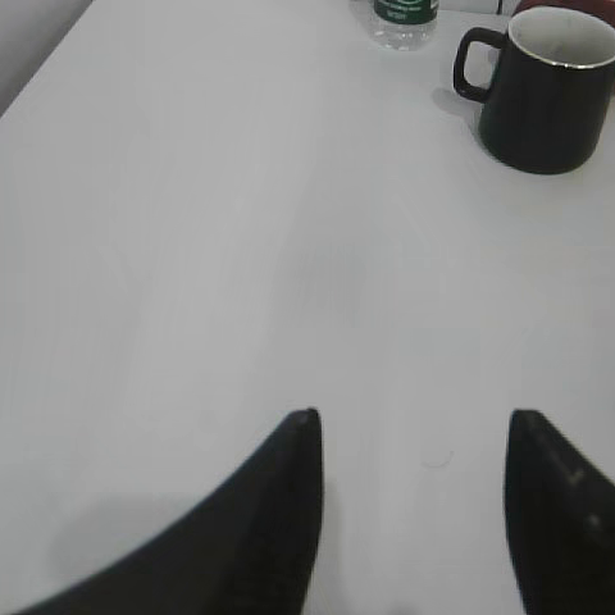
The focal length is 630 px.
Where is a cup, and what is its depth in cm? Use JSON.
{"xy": [547, 95], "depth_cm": 41.8}
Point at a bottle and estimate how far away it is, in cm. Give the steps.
Location: (402, 22)
Edges: (373, 24), (434, 24)
Apparent span = 434 - 373 = 61 px
Real span ≈ 5.6 cm
Depth = focal length * real span / apparent span = 630 * 5.6 / 61 = 57.8 cm
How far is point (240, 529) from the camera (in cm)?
7.8
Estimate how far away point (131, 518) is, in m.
0.277
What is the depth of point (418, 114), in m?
0.504
